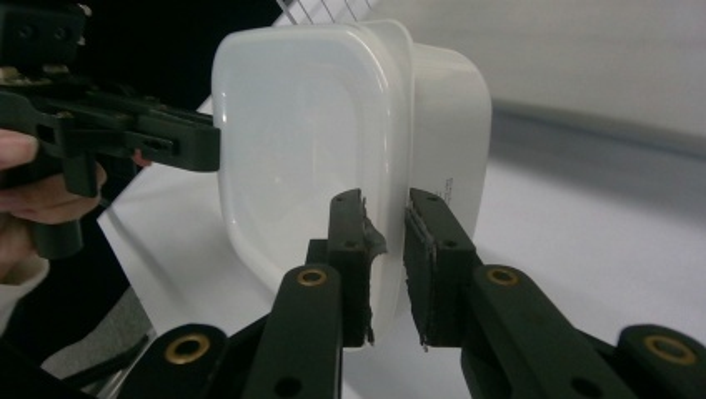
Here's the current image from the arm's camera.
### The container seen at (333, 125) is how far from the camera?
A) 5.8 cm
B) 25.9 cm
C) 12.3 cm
C

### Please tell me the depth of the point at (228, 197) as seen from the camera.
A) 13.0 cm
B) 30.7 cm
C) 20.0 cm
C

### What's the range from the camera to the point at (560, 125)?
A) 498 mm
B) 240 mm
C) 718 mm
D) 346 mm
B

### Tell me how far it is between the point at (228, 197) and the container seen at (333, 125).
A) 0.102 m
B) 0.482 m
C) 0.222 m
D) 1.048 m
A

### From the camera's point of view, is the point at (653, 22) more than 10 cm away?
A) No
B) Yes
B

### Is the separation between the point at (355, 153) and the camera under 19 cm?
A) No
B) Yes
B

